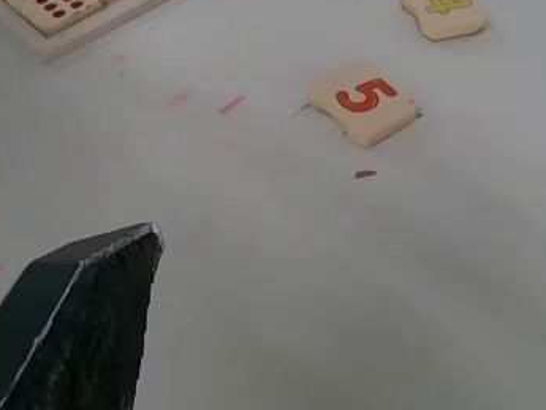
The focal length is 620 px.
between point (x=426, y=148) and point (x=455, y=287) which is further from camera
point (x=426, y=148)

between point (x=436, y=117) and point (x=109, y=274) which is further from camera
point (x=436, y=117)

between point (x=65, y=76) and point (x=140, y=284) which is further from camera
point (x=65, y=76)

